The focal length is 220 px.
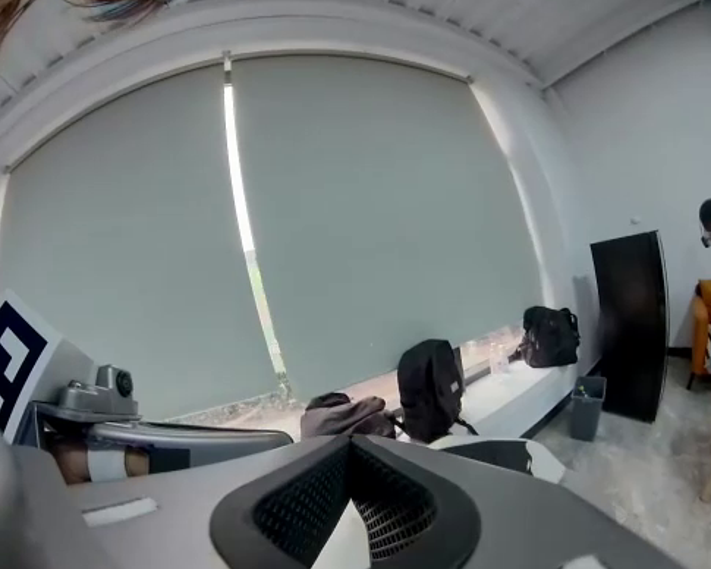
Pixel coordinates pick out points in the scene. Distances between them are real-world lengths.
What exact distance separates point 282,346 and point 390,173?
0.930 metres

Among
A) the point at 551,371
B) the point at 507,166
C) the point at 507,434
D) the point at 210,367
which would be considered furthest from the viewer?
the point at 507,166

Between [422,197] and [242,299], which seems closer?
[242,299]

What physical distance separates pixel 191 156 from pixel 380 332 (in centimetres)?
114.3

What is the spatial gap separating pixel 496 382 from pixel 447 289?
0.620m

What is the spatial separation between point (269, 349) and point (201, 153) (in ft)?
2.989

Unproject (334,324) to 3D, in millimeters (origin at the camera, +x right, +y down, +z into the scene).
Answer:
(-82, 159, 867)

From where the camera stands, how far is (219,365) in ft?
2.371

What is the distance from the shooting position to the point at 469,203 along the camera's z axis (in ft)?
3.888

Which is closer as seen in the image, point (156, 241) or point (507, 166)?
point (156, 241)

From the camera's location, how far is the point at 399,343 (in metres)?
0.936

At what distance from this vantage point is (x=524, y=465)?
43.0 centimetres

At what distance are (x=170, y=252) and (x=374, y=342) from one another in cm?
90.8

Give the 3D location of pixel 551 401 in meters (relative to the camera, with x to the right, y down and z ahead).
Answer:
(1.214, 0.654, 0.970)

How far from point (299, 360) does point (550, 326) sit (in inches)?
56.34

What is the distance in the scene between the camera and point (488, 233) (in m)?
1.201

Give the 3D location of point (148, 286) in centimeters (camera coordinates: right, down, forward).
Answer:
(-80.7, -2.4, 68.5)

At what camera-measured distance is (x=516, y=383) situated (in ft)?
3.204

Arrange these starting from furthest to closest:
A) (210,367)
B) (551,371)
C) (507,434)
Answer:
1. (551,371)
2. (507,434)
3. (210,367)

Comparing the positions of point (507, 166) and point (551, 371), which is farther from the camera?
point (507, 166)

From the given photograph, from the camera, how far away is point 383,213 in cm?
100.0

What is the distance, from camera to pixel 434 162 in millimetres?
1148

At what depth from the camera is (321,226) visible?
90.9 cm
